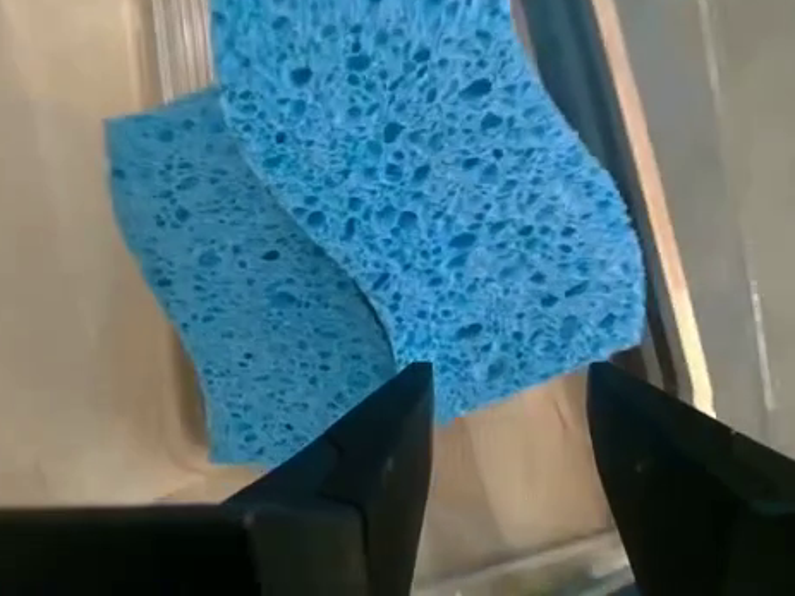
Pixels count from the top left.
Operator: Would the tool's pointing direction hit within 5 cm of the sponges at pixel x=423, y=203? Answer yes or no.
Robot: Yes
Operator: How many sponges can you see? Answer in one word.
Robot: Two
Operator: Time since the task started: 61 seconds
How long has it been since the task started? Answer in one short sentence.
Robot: It has been 61 seconds since the task started.
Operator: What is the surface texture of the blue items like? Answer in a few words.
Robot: Porous, with many small holes.
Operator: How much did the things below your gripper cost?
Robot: Can't tell from the photo.
